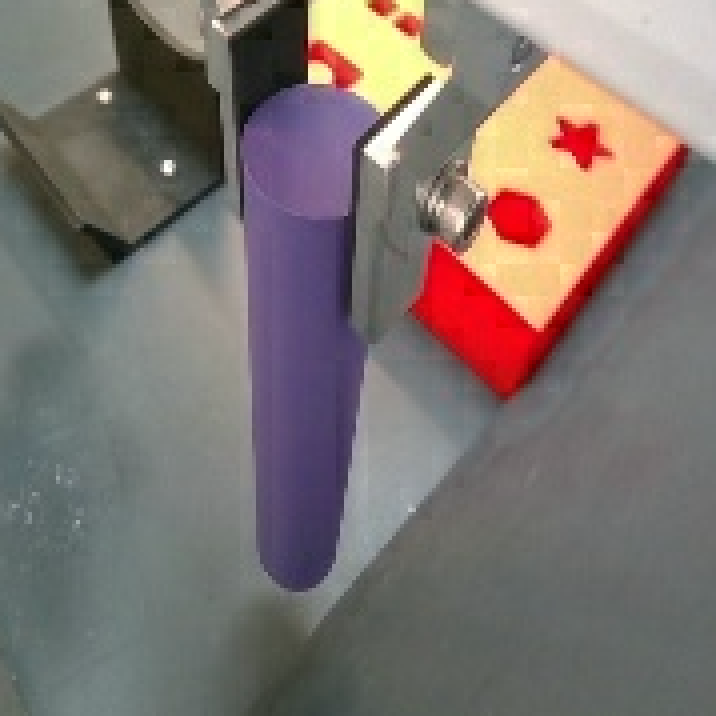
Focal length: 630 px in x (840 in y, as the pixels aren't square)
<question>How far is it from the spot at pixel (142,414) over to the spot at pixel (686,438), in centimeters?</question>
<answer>25.0 centimeters.</answer>
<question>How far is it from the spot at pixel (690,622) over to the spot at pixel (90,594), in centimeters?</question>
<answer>23.8 centimeters.</answer>
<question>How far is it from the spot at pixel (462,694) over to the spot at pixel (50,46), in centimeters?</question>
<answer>45.7 centimeters.</answer>
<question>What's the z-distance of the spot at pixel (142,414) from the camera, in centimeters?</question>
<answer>32.4 centimeters.</answer>
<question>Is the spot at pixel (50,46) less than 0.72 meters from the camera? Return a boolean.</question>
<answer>True</answer>
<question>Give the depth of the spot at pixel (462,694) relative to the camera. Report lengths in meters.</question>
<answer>0.207 meters.</answer>
